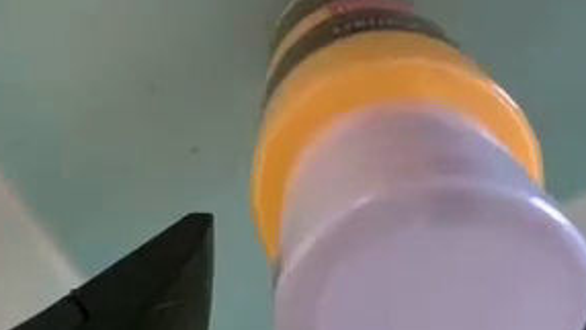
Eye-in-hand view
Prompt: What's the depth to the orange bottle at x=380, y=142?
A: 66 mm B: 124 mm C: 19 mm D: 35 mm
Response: A

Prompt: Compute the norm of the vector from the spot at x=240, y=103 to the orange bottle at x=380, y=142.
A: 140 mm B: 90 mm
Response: B

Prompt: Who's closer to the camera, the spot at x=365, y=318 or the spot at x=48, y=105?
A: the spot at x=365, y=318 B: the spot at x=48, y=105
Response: A

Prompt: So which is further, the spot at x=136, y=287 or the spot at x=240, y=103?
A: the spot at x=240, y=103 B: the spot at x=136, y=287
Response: A

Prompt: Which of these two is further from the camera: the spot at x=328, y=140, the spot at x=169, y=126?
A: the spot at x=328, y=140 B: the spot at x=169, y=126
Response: B

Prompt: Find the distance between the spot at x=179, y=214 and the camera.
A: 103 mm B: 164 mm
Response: B

